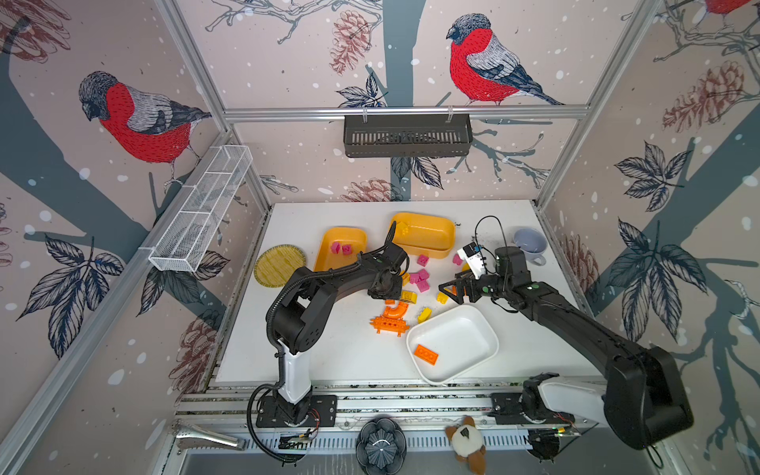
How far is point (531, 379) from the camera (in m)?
0.681
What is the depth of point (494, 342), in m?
0.806
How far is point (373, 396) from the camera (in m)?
0.782
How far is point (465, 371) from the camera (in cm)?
75.7
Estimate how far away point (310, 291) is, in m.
0.555
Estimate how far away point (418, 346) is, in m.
0.844
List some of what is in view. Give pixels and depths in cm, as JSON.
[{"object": "small yellow lego brick", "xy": [425, 315], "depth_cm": 89.2}, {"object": "plush toy animal", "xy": [466, 439], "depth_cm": 67.6}]
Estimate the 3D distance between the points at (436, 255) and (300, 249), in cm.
50.8
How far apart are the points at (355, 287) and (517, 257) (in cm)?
37.7
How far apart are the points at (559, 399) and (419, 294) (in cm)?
47.0
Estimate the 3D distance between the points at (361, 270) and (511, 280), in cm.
34.5
